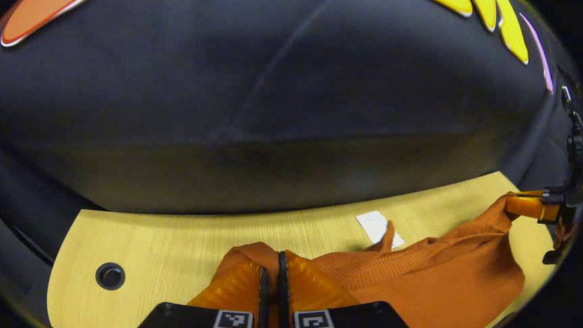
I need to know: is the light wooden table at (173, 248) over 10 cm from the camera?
yes

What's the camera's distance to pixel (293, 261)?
12.1 cm

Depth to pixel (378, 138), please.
17.9 cm

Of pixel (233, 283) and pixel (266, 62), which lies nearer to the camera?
pixel (233, 283)

